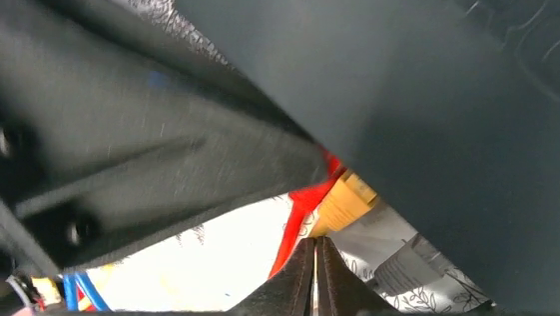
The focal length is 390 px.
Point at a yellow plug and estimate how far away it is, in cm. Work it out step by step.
Location: (351, 198)
Edge pixels: (325, 197), (350, 222)
Size in pixels = √((350 − 325)² + (222 − 197)²) = 35 px
Actual size ≈ 1.1 cm
Depth = focal length × actual size ÷ size in pixels = 390 × 1.1 ÷ 35 = 12.3 cm
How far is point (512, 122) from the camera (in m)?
0.08
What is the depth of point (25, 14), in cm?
8.2
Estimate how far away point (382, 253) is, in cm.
14.5
